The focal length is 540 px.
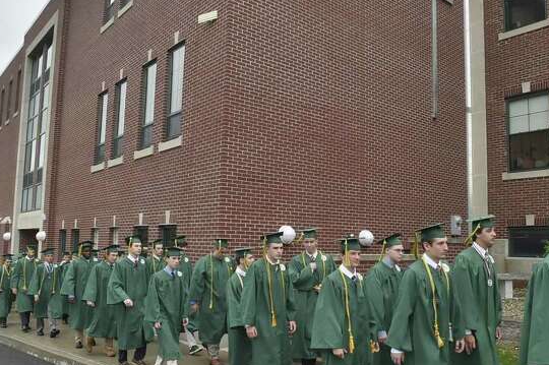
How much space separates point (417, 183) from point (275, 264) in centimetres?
841

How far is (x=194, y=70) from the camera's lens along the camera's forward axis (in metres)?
12.2

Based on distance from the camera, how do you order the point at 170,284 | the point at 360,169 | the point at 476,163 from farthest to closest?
1. the point at 476,163
2. the point at 360,169
3. the point at 170,284

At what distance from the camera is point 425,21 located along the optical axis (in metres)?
15.5

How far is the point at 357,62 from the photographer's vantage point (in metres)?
13.4

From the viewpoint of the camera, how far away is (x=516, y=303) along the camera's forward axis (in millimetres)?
10839

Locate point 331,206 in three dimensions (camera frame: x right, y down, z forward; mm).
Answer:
(1327, 568, 12177)

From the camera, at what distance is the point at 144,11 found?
49.9ft

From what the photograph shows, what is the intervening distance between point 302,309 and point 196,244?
3.68m

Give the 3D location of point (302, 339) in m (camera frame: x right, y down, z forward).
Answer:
(0.41, 2.25, 7.63)

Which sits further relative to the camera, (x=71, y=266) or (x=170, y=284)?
(x=71, y=266)

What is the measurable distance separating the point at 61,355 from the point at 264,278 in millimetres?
5509

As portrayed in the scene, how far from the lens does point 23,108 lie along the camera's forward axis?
26.8m

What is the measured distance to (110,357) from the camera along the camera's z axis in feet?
33.2

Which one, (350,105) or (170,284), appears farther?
(350,105)

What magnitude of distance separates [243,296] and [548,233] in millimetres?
9965

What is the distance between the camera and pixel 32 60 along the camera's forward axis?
88.1ft

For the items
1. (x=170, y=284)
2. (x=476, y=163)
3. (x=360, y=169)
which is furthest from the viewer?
(x=476, y=163)

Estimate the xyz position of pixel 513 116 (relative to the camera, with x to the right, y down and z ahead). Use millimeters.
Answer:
(6720, -1831, 14877)

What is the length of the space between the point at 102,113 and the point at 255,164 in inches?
334

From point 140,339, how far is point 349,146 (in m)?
6.47

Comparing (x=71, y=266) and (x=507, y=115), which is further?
(x=507, y=115)

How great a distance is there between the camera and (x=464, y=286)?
5188 mm
